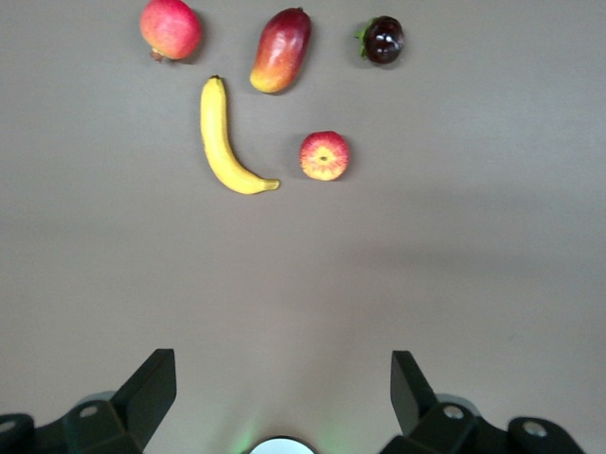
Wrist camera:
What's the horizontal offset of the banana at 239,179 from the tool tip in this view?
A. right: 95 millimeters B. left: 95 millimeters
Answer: B. left: 95 millimeters
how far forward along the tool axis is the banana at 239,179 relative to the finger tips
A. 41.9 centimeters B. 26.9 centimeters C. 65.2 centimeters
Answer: A. 41.9 centimeters
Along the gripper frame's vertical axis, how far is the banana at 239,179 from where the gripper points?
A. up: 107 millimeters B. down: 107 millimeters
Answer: A. up: 107 millimeters
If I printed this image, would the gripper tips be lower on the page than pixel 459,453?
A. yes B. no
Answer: B. no
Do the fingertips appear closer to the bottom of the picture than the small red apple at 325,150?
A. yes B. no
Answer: A. yes
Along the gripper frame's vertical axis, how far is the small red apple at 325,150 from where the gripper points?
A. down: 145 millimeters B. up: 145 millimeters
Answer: B. up: 145 millimeters
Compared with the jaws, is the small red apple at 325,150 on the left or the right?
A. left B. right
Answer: B. right
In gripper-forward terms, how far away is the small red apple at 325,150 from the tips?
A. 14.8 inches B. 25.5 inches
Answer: A. 14.8 inches
